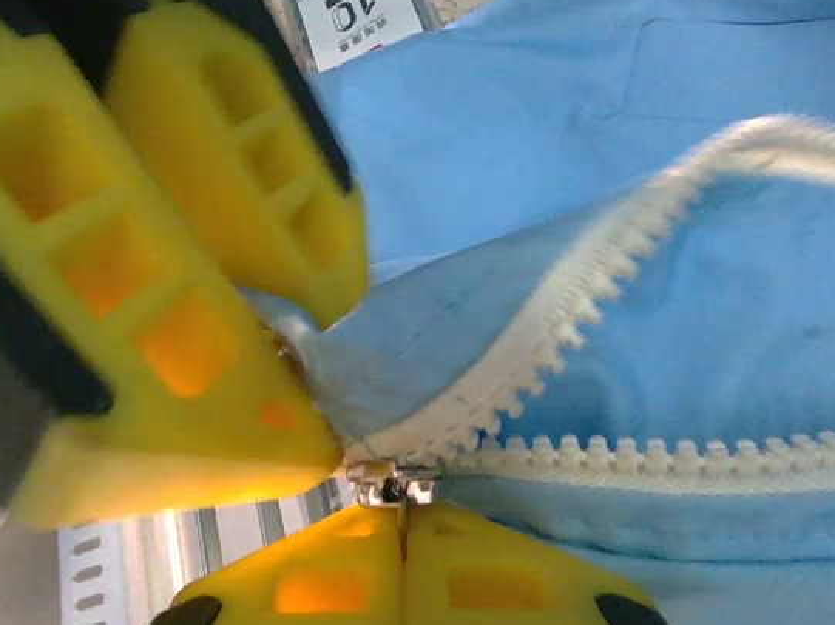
The distance separating the zipper seen at column 448, row 434 from the fingertips is 1.6cm.
